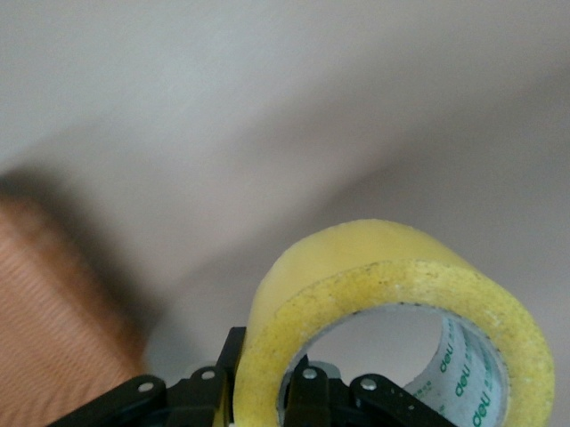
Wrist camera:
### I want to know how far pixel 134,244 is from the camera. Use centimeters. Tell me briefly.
About 28.6 cm from the camera.

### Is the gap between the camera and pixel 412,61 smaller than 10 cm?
no

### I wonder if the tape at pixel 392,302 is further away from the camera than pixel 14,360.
no

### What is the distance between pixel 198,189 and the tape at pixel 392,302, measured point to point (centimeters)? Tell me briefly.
I'd say 20.2 cm.

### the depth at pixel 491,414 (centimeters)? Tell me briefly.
12.7 cm, roughly.

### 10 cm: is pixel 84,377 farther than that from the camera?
yes

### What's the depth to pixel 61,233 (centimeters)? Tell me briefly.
It's about 28.0 cm away.

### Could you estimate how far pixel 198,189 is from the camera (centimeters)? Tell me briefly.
Close to 27.4 cm.

